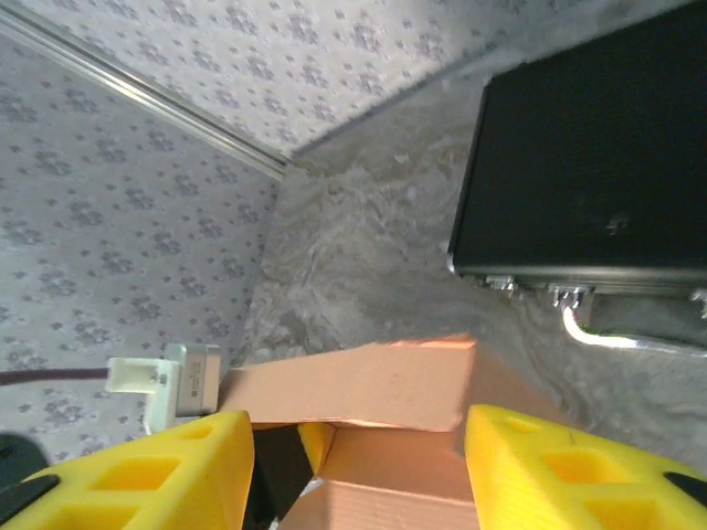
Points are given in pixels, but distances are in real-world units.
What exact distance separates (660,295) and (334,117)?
1.933 ft

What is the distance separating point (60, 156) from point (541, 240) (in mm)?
700

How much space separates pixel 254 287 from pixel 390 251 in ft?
1.288

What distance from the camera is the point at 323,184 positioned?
73.2cm

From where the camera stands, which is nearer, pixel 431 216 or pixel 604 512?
pixel 604 512

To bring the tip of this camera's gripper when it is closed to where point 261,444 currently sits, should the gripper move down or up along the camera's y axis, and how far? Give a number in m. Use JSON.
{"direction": "down", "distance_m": 0.074}

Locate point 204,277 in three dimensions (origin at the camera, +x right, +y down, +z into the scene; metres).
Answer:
(-0.274, 0.022, 0.787)

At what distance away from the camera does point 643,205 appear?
27.9cm

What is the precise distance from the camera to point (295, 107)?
29.30 inches

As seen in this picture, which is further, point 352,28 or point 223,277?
point 223,277

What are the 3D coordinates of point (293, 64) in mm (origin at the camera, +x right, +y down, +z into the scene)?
(-93, -304, 649)

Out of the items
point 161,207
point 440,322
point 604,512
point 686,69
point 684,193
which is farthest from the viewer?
point 161,207

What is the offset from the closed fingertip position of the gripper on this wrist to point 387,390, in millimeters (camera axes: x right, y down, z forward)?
(11, 12, 70)

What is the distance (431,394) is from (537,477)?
90 millimetres

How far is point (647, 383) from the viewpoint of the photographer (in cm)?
29.9

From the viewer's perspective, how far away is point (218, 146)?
0.836 meters

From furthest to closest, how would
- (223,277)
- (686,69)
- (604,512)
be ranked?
1. (223,277)
2. (686,69)
3. (604,512)

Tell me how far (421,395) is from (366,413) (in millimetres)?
23

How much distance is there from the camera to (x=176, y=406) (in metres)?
0.239

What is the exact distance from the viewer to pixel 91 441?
0.635 m

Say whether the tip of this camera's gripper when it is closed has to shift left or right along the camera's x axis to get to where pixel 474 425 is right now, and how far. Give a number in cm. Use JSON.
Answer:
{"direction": "right", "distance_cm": 2.3}

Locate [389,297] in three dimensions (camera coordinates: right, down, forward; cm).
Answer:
(4.1, 3.9, 52.2)

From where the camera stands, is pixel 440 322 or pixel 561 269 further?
pixel 440 322

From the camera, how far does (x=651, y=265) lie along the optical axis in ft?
0.872

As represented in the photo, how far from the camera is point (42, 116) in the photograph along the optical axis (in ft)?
2.135

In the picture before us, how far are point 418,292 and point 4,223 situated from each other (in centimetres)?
58.4

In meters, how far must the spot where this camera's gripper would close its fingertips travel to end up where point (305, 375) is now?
0.119
